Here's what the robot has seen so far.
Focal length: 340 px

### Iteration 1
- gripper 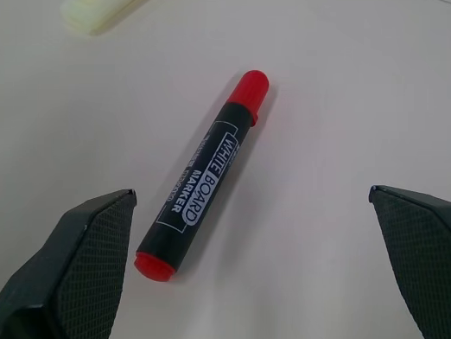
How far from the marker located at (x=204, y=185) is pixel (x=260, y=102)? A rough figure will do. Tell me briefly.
Just about 6cm.


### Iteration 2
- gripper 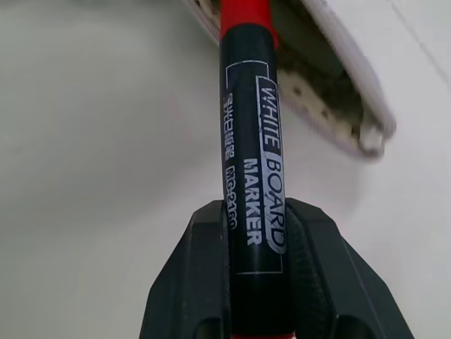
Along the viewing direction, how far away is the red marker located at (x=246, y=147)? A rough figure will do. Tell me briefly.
9cm or so.

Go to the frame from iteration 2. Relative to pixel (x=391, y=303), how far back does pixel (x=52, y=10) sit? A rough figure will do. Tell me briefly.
It's 12cm farther away.

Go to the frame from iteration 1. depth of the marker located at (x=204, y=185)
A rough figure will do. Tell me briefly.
Maybe 16cm.

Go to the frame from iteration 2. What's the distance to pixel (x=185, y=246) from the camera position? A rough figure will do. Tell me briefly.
I'd estimate 7cm.

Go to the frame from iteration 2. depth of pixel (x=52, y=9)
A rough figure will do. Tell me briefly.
Around 18cm.

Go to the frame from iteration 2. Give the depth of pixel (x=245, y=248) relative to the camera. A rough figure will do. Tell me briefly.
Around 8cm.

